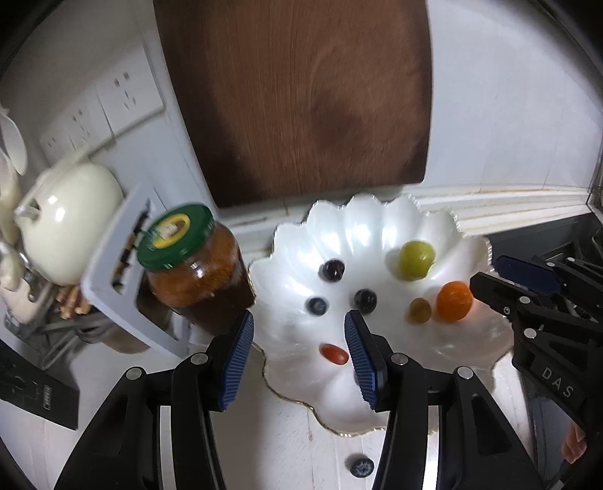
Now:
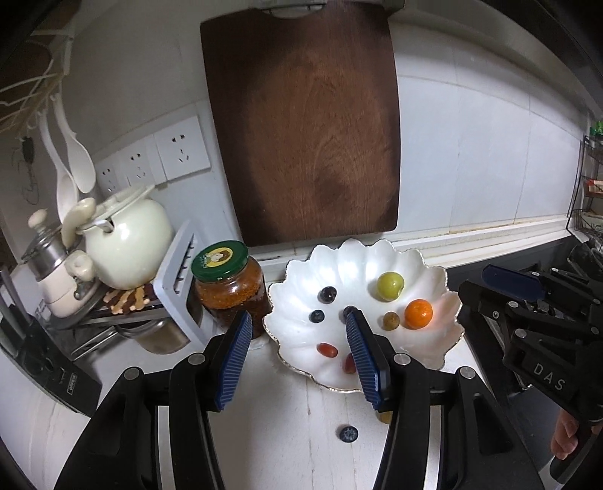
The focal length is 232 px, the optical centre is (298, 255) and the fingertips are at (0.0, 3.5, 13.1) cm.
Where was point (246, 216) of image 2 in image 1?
[214, 167]
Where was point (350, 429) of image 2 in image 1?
[365, 463]
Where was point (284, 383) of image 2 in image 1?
[277, 399]
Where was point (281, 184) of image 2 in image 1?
[262, 117]
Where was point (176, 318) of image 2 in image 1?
[120, 323]
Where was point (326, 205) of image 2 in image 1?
[329, 145]
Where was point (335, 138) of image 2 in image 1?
[341, 50]
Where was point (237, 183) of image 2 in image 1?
[198, 123]
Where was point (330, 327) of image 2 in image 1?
[337, 320]
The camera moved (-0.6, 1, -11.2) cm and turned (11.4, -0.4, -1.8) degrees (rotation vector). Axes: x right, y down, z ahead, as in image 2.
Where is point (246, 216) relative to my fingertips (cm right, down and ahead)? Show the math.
In image 1: (214, 167)
Lens distortion: too large to triangulate
Depth ≈ 36.4 cm
Right of the camera ≈ -8.4 cm
Down from the camera ≈ -6.3 cm
From the fingertips = (right, down, depth) − fingertips = (-8.4, -6.3, 36.4) − (0.0, 3.5, 13.1) = (-8.4, -9.8, 23.3) cm
Between the fingers? no
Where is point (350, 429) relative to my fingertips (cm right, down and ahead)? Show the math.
In image 1: (365, 463)
Lens distortion: too large to triangulate
Depth ≈ 21.1 cm
Right of the camera ≈ 6.2 cm
Down from the camera ≈ 20.4 cm
From the fingertips = (right, down, depth) − fingertips = (6.2, 20.4, 21.1) − (0.0, 3.5, 13.1) = (6.2, 16.9, 8.0) cm
Between the fingers? no
